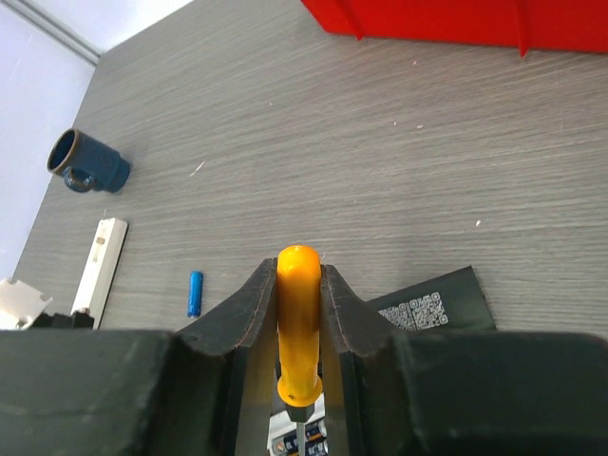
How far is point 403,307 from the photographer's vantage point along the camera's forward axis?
0.749 feet

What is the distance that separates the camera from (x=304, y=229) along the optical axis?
31.0 centimetres

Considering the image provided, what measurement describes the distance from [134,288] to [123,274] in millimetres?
35

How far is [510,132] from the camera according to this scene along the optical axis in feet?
0.797

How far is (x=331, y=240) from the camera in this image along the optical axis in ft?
0.957

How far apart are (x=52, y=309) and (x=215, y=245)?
0.308 meters

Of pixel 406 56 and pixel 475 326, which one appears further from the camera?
pixel 406 56

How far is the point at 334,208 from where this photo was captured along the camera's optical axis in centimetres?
30.0

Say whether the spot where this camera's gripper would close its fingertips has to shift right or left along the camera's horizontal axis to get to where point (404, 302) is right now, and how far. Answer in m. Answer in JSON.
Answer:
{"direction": "right", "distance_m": 0.064}

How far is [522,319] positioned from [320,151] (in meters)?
0.203

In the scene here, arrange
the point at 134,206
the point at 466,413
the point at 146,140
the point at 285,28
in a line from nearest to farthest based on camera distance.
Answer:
the point at 466,413, the point at 285,28, the point at 134,206, the point at 146,140

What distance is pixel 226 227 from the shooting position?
36.4 cm

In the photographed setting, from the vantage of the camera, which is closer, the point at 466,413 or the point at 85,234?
the point at 466,413

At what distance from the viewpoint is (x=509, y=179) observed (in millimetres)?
233

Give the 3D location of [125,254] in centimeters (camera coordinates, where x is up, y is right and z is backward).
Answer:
(-3.2, -21.7, -44.7)

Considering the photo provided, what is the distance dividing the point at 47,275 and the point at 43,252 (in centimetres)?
5.8

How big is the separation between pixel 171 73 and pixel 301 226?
1.250 feet

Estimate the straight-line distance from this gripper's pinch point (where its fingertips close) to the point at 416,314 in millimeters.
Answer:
106

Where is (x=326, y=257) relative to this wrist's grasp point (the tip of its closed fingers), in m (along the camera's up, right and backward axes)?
(-0.006, 0.019, -0.140)

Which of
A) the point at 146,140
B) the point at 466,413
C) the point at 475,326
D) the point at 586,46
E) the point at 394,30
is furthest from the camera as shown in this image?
the point at 146,140

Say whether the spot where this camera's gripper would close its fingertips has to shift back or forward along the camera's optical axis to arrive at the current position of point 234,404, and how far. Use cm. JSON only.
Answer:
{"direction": "back", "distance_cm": 9.2}

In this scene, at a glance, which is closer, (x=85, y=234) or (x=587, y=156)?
(x=587, y=156)

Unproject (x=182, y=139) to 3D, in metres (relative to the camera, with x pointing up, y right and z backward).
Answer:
(0.111, -0.154, -0.465)

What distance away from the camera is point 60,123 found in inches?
29.12

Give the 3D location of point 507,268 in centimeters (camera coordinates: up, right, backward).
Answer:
(-2.4, 11.9, -21.7)

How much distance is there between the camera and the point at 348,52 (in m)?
0.353

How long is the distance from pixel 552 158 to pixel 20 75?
866mm
